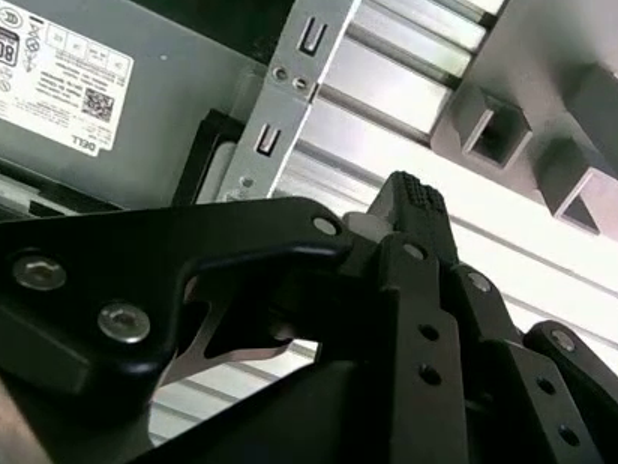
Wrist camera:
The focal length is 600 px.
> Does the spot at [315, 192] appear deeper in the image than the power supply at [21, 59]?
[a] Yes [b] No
a
